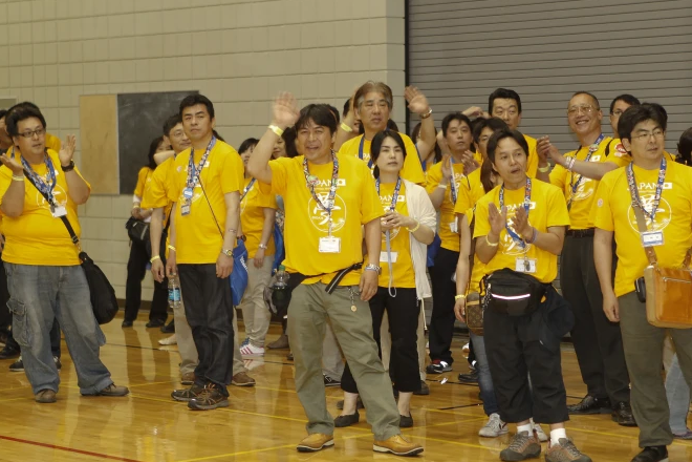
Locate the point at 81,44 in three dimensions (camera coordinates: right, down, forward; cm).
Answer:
(-291, -205, 1329)

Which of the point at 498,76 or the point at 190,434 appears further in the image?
the point at 498,76

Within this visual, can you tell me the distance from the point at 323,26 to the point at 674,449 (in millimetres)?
6283

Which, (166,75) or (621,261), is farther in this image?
(166,75)

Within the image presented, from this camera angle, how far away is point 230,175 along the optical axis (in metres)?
7.41

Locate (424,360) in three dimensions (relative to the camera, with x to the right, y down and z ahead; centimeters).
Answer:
(53, 88, 823)

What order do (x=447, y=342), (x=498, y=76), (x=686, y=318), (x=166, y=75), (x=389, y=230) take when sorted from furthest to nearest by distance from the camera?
(x=166, y=75)
(x=498, y=76)
(x=447, y=342)
(x=389, y=230)
(x=686, y=318)

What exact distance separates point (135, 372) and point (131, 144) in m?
4.38

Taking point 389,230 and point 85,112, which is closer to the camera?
point 389,230

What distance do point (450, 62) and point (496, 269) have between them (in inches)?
204

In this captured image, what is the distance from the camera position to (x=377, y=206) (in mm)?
6171

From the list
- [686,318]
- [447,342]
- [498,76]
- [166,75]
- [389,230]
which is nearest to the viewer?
[686,318]

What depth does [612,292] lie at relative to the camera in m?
5.72

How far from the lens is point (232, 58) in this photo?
12035 mm

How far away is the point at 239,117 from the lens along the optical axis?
12.0m

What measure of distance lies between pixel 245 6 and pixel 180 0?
0.87 m

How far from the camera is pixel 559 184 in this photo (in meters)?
7.34

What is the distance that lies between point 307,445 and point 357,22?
5.75 m

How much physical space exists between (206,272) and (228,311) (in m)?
0.29

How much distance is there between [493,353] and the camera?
19.6ft

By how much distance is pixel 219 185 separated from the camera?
7478 mm

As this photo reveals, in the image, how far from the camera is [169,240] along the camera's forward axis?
7.82 meters

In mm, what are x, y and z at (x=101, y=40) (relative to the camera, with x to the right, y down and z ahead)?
(-2648, -2058, 13080)
